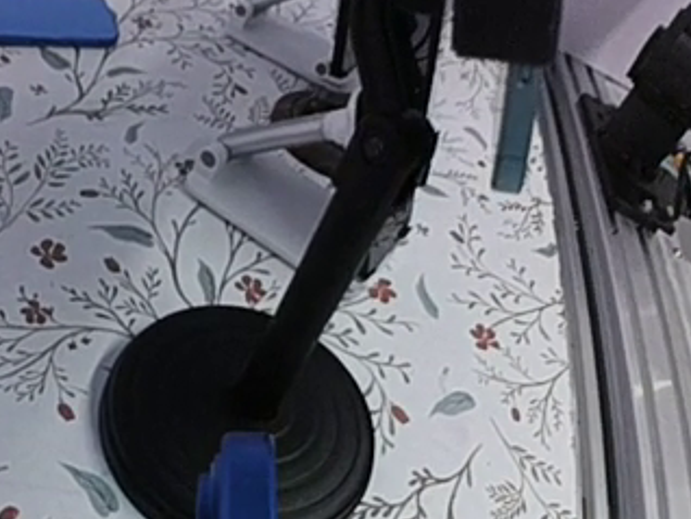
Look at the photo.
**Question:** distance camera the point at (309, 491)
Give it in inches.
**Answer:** 10.6 inches

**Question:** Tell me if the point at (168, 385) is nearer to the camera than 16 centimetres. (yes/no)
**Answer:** No

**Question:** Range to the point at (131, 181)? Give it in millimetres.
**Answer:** 370 millimetres

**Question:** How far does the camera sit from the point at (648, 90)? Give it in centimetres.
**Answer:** 59.7 centimetres

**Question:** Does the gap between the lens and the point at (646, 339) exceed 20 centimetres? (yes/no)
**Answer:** Yes

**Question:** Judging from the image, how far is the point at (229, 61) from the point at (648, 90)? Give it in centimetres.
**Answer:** 35.5 centimetres

